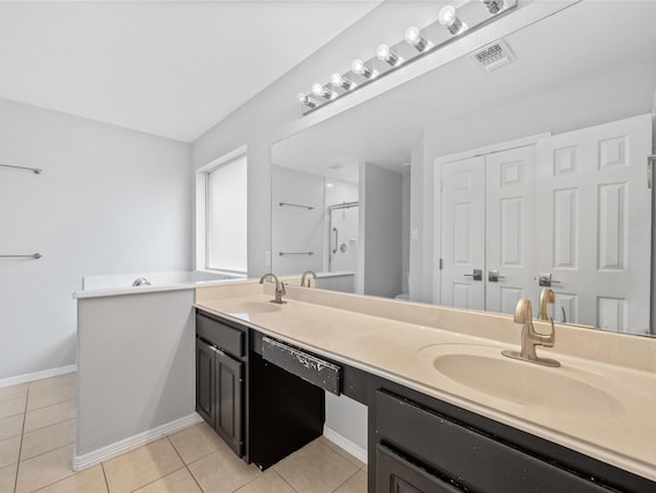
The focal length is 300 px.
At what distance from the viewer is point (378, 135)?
1.61 meters

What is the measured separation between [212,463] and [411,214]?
1691mm

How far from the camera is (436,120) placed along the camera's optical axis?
135 centimetres

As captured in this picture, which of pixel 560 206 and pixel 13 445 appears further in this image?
pixel 13 445

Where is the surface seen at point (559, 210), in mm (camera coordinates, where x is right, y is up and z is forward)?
(788, 122, 1037)

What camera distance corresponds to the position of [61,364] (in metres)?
2.72

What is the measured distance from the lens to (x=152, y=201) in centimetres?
325

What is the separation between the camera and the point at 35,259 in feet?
8.43

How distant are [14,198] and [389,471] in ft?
11.4

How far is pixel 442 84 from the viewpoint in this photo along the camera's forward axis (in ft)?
4.41

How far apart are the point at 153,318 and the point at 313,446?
1.23 m

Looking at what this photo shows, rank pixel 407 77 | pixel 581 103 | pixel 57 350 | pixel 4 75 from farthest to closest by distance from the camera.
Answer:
pixel 57 350, pixel 4 75, pixel 407 77, pixel 581 103

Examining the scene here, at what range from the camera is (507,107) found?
3.78 feet

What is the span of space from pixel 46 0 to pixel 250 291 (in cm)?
199

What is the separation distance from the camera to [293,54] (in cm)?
199

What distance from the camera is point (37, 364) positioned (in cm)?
259

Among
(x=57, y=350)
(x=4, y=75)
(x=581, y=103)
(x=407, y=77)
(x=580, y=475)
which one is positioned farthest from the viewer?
(x=57, y=350)

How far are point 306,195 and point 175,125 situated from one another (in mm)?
1933

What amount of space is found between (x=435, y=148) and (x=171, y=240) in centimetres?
312

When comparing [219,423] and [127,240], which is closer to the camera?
[219,423]

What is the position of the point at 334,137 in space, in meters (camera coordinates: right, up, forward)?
(0.04, 0.68, 1.86)

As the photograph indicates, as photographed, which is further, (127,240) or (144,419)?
(127,240)

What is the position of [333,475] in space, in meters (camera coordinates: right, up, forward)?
(0.03, -1.18, 1.54)
